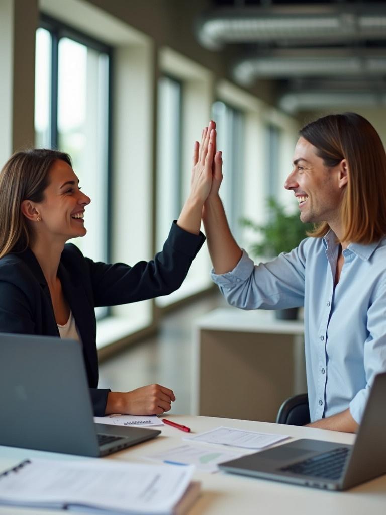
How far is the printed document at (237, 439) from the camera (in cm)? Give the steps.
Edge pixels: (186, 439), (289, 437)
Real span parallel to the image plane ≈ 25.3 cm
Apparent span = √((289 - 186)² + (439 - 437)²) = 103 px
Focal length ≈ 710 px
Depth = focal length · real span / apparent span = 710 · 25.3 / 103 = 174.4 cm
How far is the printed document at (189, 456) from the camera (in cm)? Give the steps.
Edge pixels: (146, 457), (245, 452)
Real span parallel to the image plane ≈ 22.3 cm
Apparent span = √((245 - 146)² + (457 - 452)²) = 99 px
Depth = focal length · real span / apparent span = 710 · 22.3 / 99 = 159.9 cm
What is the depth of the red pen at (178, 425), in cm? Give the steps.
Edge pixels: (161, 420), (191, 431)
Real span parallel to the image plane ≈ 8.1 cm
Apparent span = √((191 - 161)² + (431 - 420)²) = 32 px
Depth = focal length · real span / apparent span = 710 · 8.1 / 32 = 179.7 cm
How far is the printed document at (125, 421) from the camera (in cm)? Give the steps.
Edge pixels: (94, 419), (162, 422)
Real span parallel to the image plane ≈ 18.4 cm
Apparent span = √((162 - 94)² + (422 - 419)²) = 68 px
Depth = focal length · real span / apparent span = 710 · 18.4 / 68 = 192.1 cm
